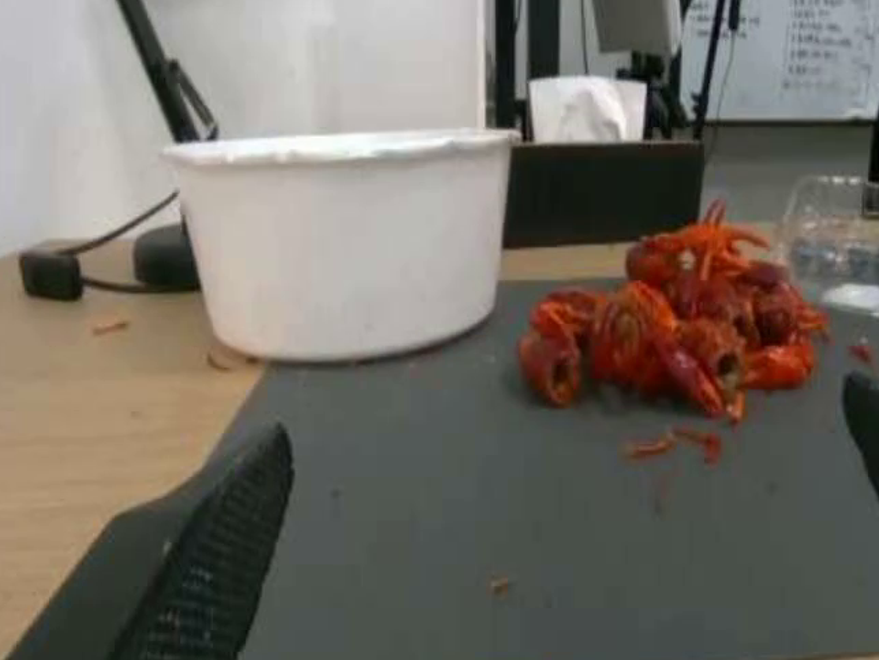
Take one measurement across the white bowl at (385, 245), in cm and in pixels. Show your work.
Physical size ~ 18.2 cm
Opposite edges: (195, 253), (501, 241)
Size in the image = sqrt((501 - 195)**2 + (253 - 241)**2) = 306 px
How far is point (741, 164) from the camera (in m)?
2.68
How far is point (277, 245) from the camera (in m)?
0.35
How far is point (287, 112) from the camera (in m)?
0.73
